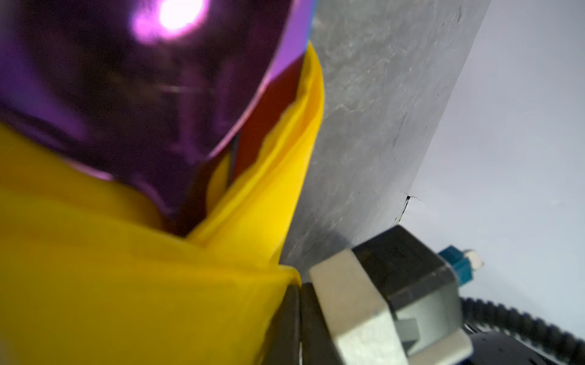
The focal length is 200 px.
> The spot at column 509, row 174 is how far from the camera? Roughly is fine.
0.46 m
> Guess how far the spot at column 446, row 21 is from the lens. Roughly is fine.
0.18 m
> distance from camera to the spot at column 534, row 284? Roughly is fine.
0.50 m
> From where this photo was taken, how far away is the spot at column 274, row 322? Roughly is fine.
0.08 m
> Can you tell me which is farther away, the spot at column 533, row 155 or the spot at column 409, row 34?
The spot at column 533, row 155
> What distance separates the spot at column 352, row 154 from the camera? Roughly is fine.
0.13 m
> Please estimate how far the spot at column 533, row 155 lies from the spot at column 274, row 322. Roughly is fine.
0.62 m
